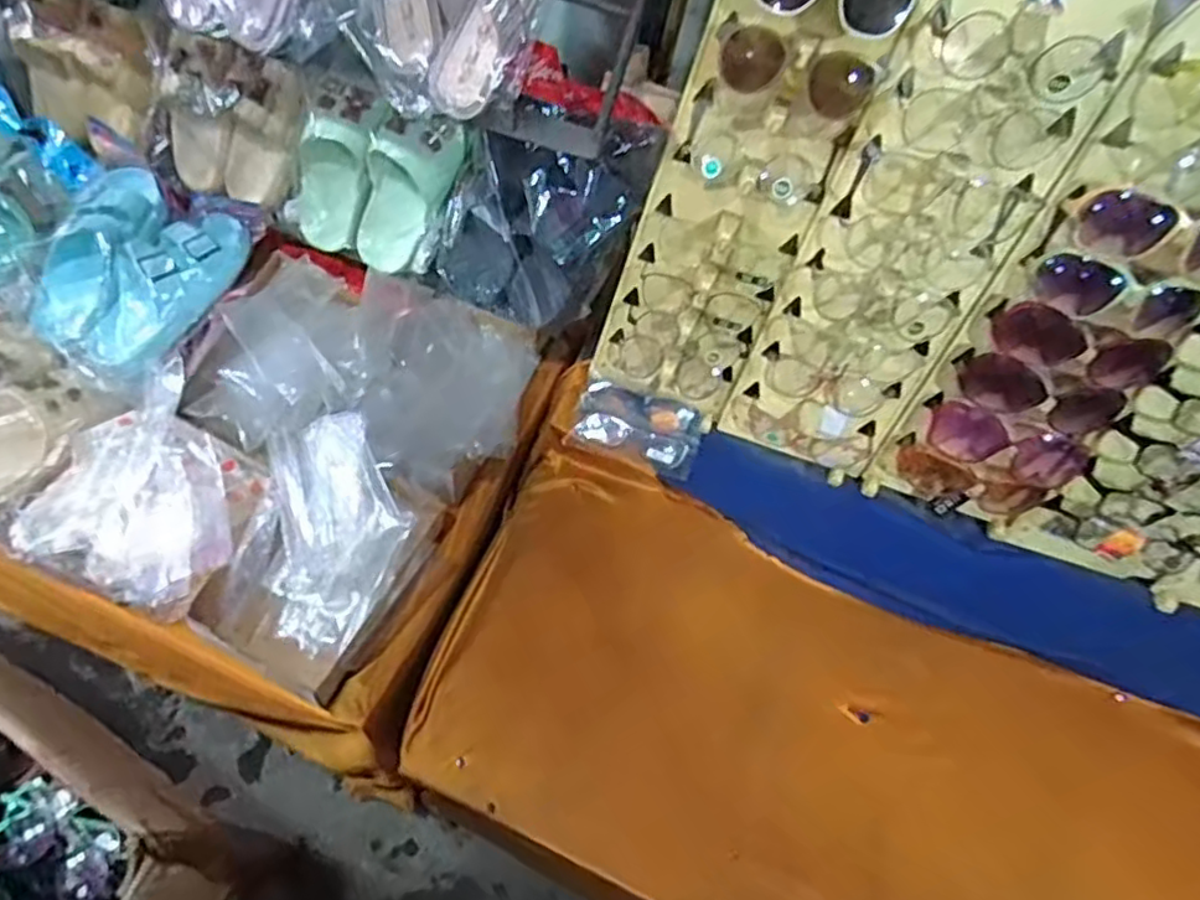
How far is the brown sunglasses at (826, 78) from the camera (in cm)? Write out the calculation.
Edges: (719, 51), (869, 96)
Physical size ~ 13.6 cm
Size in pixels = sqrt((869 - 719)**2 + (96 - 51)**2) = 157 px
Focal length ~ 720 px
Distance from the camera = focal length * physical size / size in pixels = 720 * 13.6 / 157 = 62.4 cm
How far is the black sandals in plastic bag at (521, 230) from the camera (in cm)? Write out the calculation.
Edges: (566, 154), (504, 317)
Physical size ~ 19.3 cm
Size in pixels = sqrt((566 - 504)**2 + (317 - 154)**2) = 174 px
Distance from the camera = focal length * physical size / size in pixels = 720 * 19.3 / 174 = 79.9 cm
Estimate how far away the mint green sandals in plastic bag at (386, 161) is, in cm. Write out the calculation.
Edges: (363, 82), (304, 244)
Physical size ~ 20.3 cm
Size in pixels = sqrt((363 - 304)**2 + (244 - 82)**2) = 172 px
Distance from the camera = focal length * physical size / size in pixels = 720 * 20.3 / 172 = 85.0 cm
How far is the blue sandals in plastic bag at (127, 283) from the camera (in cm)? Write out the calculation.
Edges: (153, 175), (47, 343)
Physical size ~ 24.4 cm
Size in pixels = sqrt((153 - 47)**2 + (343 - 175)**2) = 199 px
Distance from the camera = focal length * physical size / size in pixels = 720 * 24.4 / 199 = 88.3 cm
